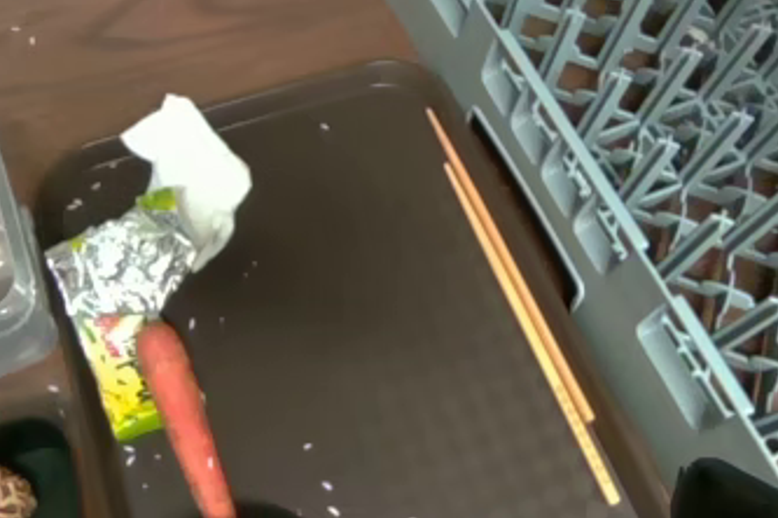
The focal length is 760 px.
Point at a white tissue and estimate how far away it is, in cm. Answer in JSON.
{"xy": [174, 138], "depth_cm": 52.4}
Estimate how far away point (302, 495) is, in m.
0.44
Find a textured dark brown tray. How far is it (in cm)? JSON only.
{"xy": [381, 400], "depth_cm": 46.0}
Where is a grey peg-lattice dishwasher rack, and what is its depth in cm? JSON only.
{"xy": [744, 71], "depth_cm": 55.3}
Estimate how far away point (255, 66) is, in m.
0.58
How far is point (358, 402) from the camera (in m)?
0.46
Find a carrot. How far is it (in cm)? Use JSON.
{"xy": [157, 346], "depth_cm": 44.6}
